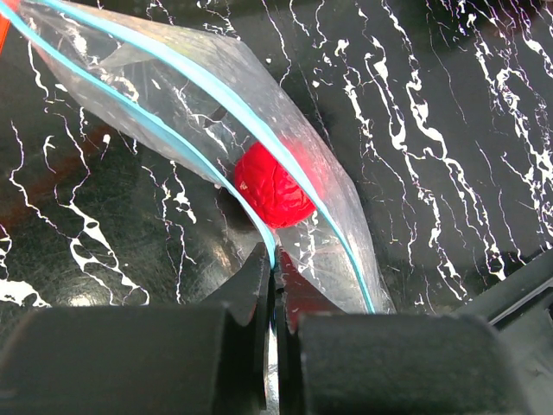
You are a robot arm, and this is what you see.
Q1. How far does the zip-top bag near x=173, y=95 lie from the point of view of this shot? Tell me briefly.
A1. I'd estimate 0.268 meters.

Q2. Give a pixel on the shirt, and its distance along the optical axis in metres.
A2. I can't find the shirt in this picture.

